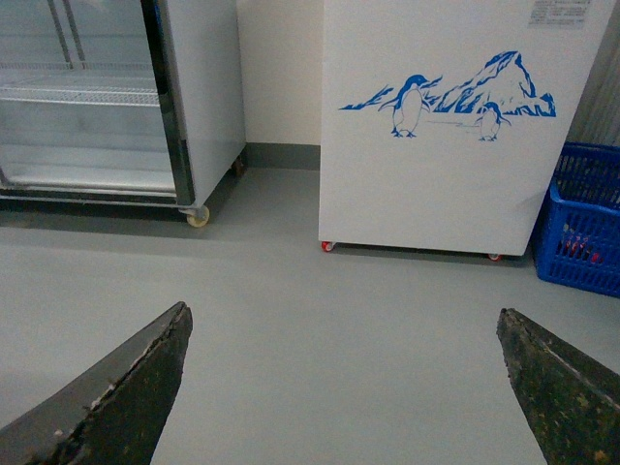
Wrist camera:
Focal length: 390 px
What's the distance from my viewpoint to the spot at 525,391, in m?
0.088 m

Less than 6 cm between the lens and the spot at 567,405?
No

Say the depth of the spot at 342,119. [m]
0.758 m

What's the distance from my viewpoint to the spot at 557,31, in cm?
63.9 cm

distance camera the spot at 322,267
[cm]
93.5 cm

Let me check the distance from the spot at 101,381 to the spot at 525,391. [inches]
3.5 in

